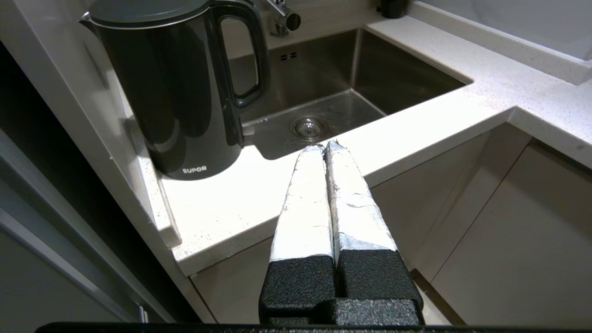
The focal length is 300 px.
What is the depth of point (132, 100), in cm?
36.2
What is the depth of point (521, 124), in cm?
59.1
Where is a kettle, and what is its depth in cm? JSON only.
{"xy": [159, 35], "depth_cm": 30.5}
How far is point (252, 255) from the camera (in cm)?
47.7
